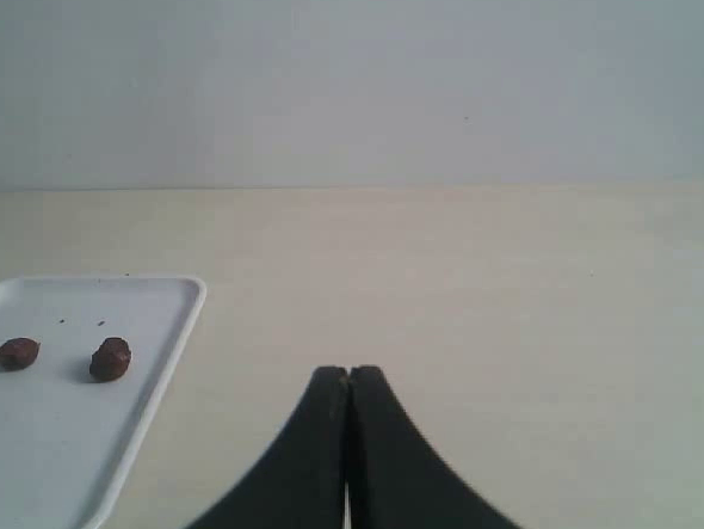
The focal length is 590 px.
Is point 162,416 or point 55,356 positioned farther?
point 55,356

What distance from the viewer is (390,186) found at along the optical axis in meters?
0.694

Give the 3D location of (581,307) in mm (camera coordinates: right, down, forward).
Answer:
(185, 34, 480)

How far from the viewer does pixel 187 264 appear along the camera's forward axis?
55.3 centimetres

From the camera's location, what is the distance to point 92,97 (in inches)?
25.67

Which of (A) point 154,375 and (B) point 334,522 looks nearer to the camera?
(B) point 334,522

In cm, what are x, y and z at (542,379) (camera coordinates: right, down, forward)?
(13.0, 7.8, 40.9)

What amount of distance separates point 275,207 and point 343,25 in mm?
205

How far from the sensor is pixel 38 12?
1.989 ft

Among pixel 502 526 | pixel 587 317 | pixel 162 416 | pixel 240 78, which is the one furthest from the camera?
pixel 240 78

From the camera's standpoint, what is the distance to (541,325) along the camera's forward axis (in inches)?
18.15

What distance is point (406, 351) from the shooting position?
0.436m

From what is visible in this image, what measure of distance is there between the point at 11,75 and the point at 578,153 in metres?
0.633

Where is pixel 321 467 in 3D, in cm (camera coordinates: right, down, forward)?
(-0.4, 2.7, 8.0)

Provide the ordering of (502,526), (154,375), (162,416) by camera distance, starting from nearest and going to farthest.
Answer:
1. (502,526)
2. (162,416)
3. (154,375)

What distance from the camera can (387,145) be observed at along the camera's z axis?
2.181 ft

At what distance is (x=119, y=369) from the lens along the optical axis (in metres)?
0.410

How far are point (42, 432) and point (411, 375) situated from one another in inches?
9.48

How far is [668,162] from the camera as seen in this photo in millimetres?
663

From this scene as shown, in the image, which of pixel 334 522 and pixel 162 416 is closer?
pixel 334 522

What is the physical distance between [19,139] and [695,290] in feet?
2.354

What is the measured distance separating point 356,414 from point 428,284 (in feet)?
1.378

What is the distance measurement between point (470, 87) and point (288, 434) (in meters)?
0.592
